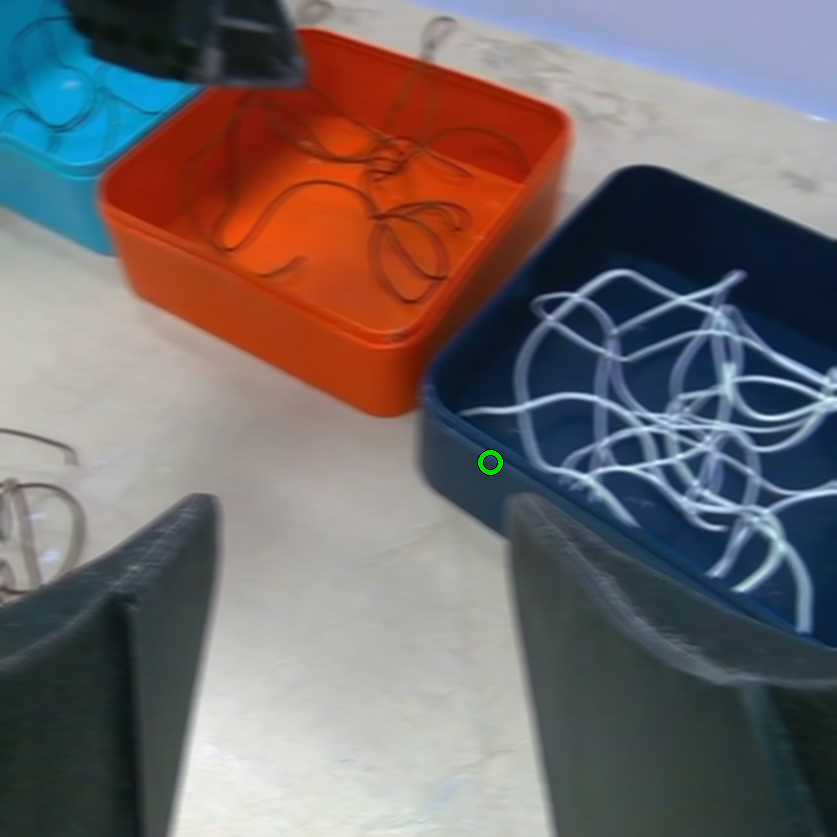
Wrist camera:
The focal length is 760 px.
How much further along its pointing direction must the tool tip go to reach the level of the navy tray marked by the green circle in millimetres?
around 86 millimetres

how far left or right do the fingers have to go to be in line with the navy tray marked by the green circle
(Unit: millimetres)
right 47 millimetres

